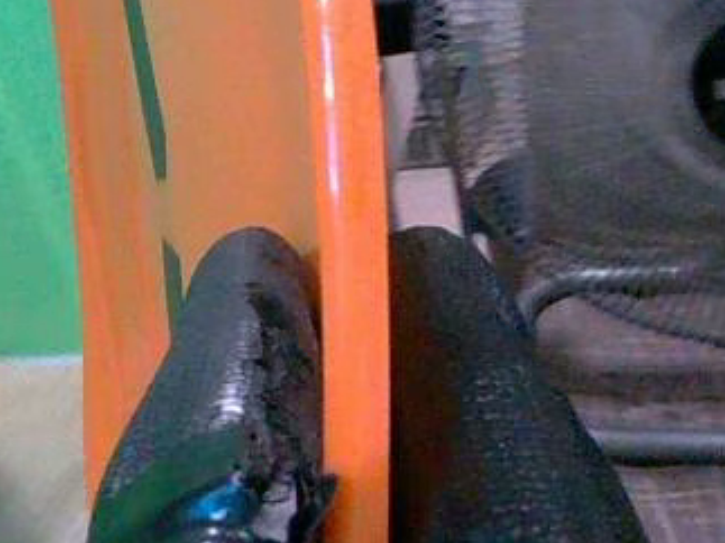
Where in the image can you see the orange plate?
[216,70]

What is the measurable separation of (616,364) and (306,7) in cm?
72.4

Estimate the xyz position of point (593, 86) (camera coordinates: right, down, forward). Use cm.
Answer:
(14.6, -11.9, 58.9)

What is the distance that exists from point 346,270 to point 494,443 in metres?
0.02

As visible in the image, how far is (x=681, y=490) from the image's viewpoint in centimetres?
65.7

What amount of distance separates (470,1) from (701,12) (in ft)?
0.47

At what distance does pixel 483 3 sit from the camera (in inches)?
23.62

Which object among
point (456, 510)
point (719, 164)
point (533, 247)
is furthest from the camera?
point (533, 247)

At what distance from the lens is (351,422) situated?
0.216 ft

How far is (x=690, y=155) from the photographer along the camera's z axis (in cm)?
58.1

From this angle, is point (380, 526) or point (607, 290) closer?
point (380, 526)

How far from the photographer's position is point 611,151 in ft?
2.00

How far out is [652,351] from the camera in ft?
2.48

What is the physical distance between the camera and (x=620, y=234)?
0.68 meters

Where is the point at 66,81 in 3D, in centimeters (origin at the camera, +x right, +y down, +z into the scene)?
(-8.2, -5.2, 24.0)

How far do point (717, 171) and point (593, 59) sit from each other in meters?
0.10

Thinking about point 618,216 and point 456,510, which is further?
point 618,216

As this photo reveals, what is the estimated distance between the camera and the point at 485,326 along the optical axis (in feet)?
0.24
